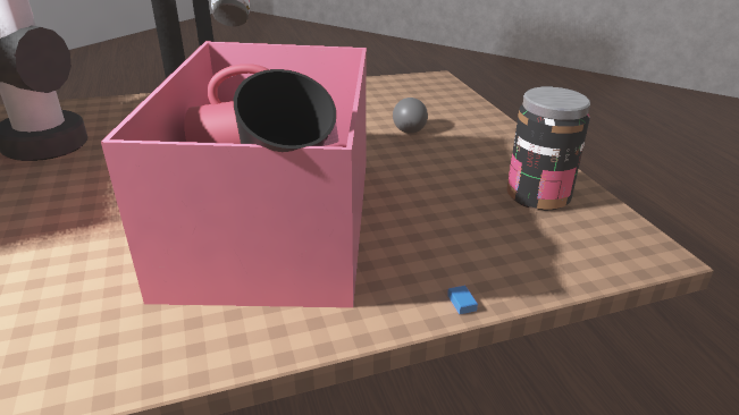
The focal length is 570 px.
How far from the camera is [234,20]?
3.873 feet

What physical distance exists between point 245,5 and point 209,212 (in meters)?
0.782

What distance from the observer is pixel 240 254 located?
528 mm

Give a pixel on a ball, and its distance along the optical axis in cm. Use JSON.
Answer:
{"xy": [410, 115], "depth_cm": 88.1}

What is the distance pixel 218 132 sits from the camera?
1.971ft

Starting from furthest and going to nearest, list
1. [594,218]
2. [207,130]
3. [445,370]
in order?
[445,370]
[594,218]
[207,130]

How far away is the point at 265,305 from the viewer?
0.558m

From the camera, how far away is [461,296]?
55.4 cm

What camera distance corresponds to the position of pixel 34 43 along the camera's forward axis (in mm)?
763

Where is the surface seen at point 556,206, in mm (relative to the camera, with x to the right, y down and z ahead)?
(239, -1, 708)

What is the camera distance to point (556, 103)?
65.7 cm

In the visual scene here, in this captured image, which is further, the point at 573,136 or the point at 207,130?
the point at 573,136

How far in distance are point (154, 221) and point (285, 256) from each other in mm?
116

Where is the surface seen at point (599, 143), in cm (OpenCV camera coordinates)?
(110.2, -30.7, 264.6)

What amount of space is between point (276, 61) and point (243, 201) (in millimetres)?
298

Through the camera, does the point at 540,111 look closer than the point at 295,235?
No

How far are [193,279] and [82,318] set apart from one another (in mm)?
107

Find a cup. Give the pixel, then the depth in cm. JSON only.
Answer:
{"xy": [283, 110], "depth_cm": 54.0}

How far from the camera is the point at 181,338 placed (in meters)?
0.522

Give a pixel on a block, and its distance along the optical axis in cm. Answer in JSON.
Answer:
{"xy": [462, 299], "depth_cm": 55.0}
